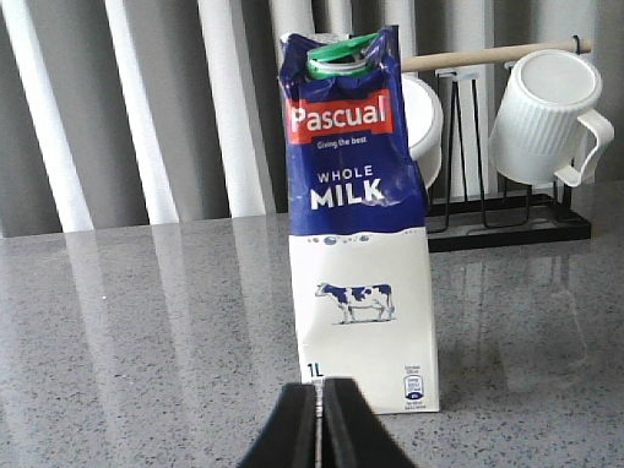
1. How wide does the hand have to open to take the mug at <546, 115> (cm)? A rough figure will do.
10 cm
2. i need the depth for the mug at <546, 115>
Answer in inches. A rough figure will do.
20 in
